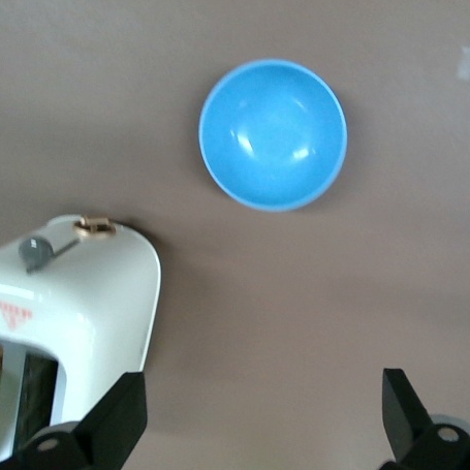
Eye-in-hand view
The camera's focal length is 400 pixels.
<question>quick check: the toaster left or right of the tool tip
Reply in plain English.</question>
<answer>Left.</answer>
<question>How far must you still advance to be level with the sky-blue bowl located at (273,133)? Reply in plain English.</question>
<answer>0.254 m forward.</answer>
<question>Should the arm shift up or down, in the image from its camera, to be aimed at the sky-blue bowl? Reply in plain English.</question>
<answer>The answer is up.</answer>
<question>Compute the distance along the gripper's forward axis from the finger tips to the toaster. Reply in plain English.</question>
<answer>The toaster is 0.129 m ahead.</answer>
